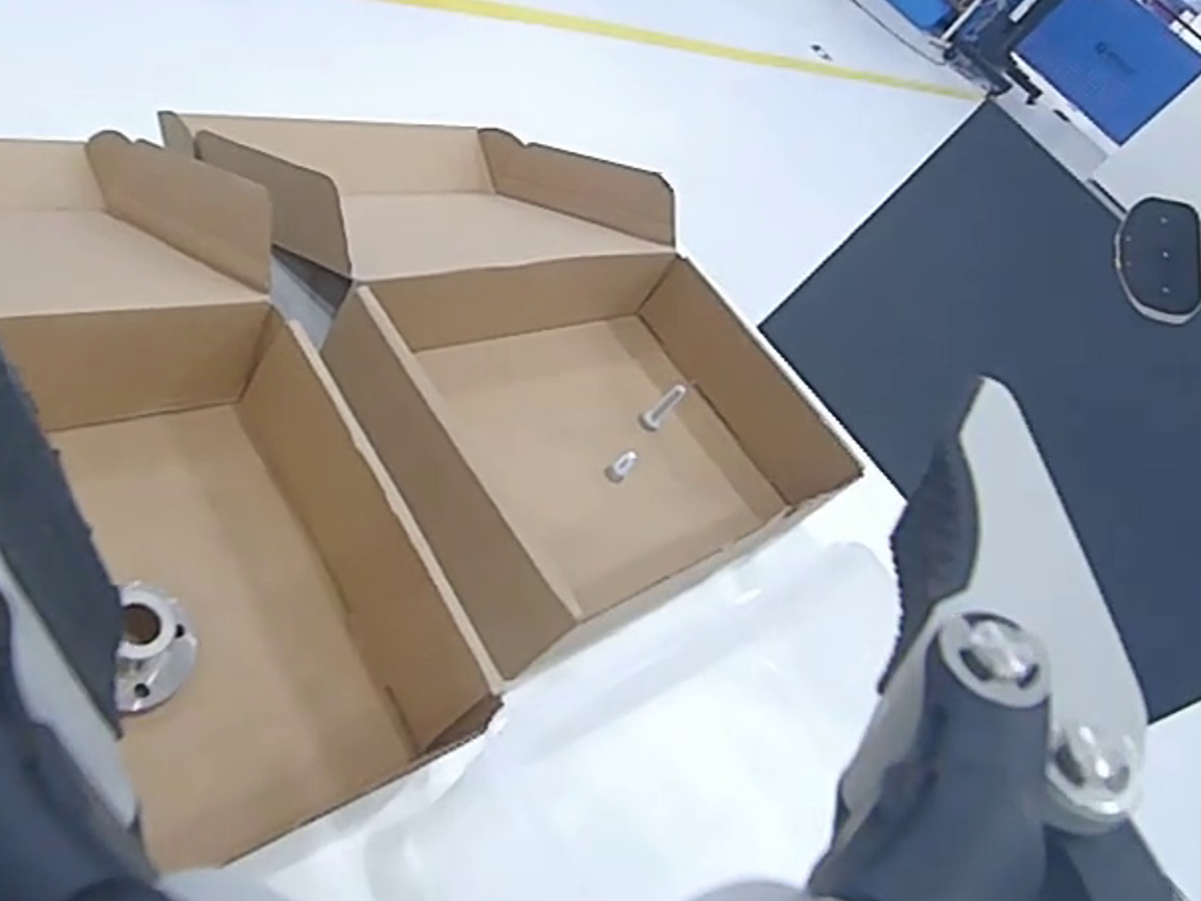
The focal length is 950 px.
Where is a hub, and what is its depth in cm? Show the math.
Location: (151, 643)
Endpoints: (154, 709), (159, 589)
Size in pixels = sqrt((159 - 154)**2 + (709 - 589)**2) = 120 px
Physical size ~ 4.6 cm
Depth = focal length * physical size / size in pixels = 950 * 4.6 / 120 = 36.4 cm
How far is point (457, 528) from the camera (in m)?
0.47
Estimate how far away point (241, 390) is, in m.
0.49
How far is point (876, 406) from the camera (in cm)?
137.4
